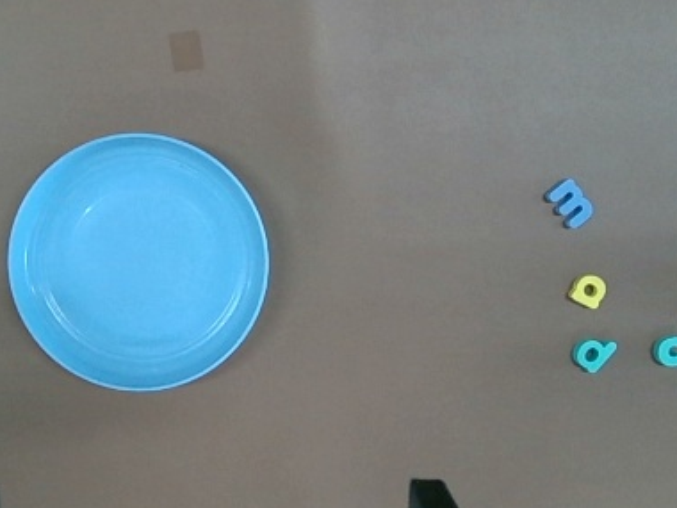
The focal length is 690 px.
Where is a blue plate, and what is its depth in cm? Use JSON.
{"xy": [139, 262], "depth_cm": 54.4}
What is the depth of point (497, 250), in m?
0.56
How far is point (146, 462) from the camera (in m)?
0.57
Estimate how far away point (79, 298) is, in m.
0.54
